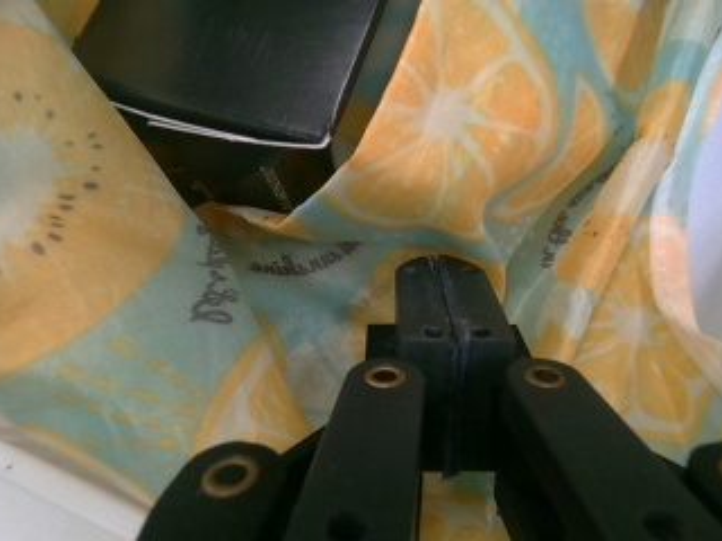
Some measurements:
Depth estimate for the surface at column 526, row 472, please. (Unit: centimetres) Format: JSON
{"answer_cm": 6.8}

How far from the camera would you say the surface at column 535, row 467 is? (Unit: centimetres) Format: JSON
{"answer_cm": 6.1}

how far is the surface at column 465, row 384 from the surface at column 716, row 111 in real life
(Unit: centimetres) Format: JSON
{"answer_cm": 10.7}

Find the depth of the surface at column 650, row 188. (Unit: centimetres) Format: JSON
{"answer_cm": 11.9}

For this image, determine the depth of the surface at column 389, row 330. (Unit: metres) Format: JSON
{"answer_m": 0.091}

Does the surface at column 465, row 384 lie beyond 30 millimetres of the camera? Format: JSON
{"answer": true}

